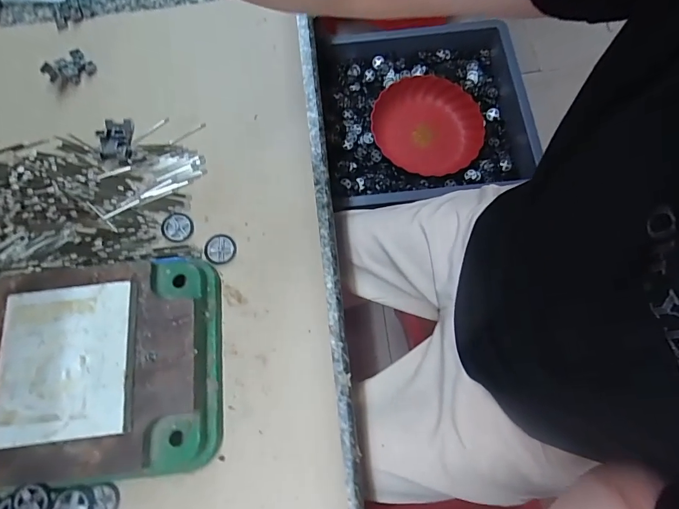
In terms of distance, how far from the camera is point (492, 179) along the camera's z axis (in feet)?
2.747

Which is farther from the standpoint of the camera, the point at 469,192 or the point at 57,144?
the point at 469,192

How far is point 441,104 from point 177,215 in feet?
2.383

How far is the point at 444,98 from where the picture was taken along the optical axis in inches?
35.80

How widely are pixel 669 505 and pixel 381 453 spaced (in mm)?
244

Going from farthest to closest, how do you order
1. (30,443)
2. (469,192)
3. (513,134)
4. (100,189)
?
(513,134)
(469,192)
(100,189)
(30,443)

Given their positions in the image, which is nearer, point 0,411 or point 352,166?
point 0,411

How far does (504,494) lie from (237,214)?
1.307 ft

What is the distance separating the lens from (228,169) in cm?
39.3

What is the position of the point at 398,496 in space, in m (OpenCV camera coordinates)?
(0.064, 0.262, 0.438)

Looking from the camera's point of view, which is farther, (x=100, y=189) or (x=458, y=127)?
(x=458, y=127)

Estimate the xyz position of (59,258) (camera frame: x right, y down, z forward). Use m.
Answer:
(-0.252, 0.003, 0.364)

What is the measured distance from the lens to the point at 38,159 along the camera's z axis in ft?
1.305

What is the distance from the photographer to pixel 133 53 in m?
0.419

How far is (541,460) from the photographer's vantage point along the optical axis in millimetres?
403

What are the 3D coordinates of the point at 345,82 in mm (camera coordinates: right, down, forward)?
(13, -384, 904)

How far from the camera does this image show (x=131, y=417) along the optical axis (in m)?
0.281

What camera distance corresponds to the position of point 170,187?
15.08 inches

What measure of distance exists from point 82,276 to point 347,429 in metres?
0.240

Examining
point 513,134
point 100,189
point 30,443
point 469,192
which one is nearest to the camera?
point 30,443

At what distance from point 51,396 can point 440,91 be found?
88.5 cm

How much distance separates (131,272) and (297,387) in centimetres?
16.0

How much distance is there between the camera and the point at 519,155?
85.7 cm
